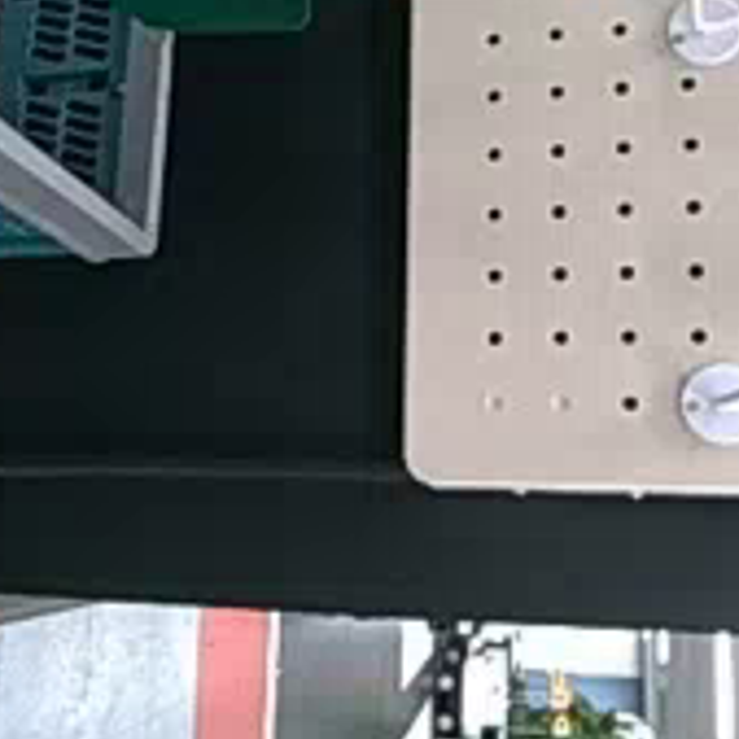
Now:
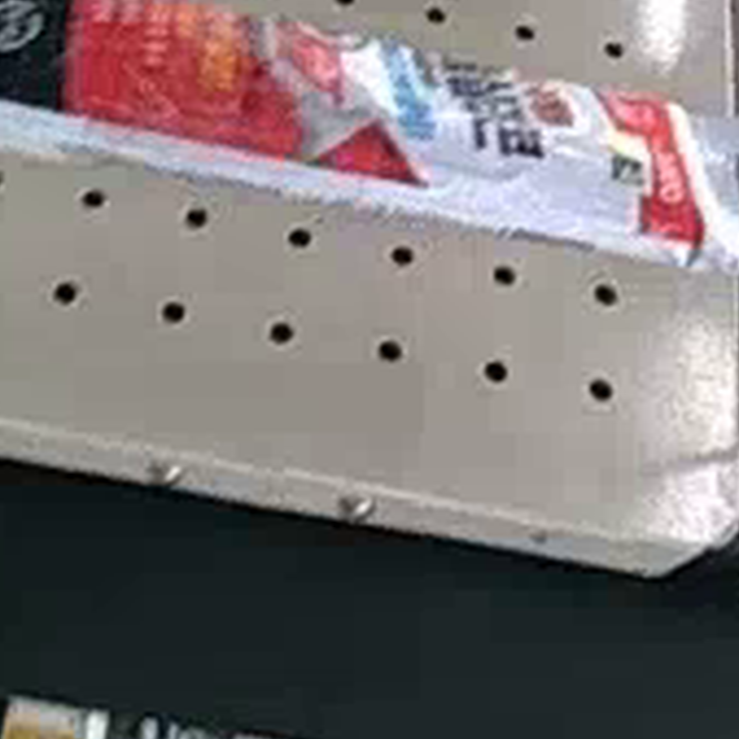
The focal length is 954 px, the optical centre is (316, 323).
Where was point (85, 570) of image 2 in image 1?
out of view
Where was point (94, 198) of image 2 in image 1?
out of view
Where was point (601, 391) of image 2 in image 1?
out of view
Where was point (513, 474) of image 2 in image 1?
out of view
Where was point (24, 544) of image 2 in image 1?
out of view
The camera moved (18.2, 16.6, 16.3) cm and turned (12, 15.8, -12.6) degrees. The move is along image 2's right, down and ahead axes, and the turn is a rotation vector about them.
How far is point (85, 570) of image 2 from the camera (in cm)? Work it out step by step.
In image 1: out of view, so can't triangulate
Depth ≈ 26.1 cm
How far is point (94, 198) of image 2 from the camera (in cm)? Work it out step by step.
In image 1: out of view, so can't triangulate
Depth ≈ 26.6 cm
